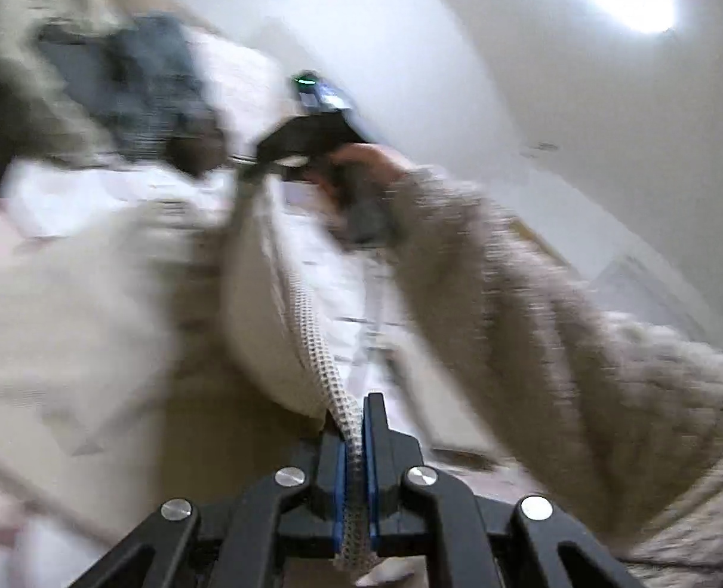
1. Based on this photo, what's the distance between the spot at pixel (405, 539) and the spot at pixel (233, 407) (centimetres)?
Close to 26.6 centimeters.
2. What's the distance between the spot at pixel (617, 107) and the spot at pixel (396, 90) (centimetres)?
I get 89.6 centimeters.
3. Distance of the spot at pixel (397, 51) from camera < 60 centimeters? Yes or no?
No
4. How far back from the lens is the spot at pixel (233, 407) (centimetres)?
About 29.5 centimeters.
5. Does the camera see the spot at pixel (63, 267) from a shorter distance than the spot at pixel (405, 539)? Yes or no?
No
